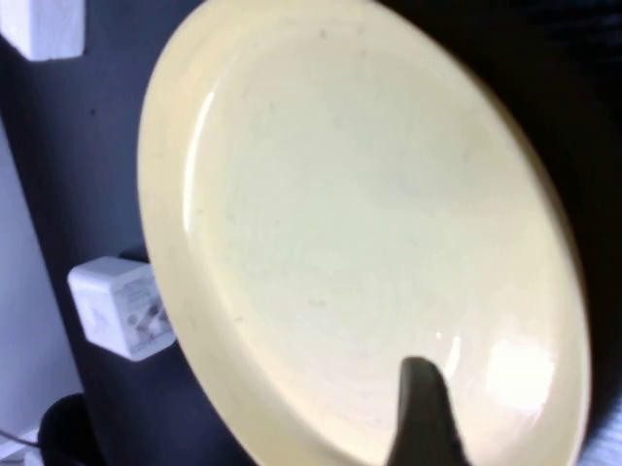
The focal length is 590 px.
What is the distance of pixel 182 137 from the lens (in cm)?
23.5

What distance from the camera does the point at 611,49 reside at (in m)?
0.13

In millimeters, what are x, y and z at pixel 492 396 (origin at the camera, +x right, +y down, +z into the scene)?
(56, 46, 182)

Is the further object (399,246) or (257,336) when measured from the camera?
(257,336)

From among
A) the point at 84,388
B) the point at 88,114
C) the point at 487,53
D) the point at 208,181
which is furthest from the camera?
the point at 84,388

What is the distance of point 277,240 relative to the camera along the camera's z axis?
0.763 feet

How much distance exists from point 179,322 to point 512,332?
0.504 feet

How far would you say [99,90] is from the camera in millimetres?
294

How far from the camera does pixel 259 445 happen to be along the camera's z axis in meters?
0.26

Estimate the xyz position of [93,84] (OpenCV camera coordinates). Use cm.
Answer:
(-10.7, -8.1, 29.7)

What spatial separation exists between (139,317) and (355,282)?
14.6 cm

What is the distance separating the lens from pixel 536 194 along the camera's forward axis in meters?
0.15

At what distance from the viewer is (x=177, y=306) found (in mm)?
267

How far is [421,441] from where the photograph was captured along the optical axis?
8.5cm

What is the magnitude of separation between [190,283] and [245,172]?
0.06 m

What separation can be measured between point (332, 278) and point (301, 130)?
0.06 m

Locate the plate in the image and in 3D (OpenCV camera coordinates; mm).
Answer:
(360, 244), at (17, -1, 201)

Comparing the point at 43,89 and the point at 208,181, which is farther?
the point at 43,89
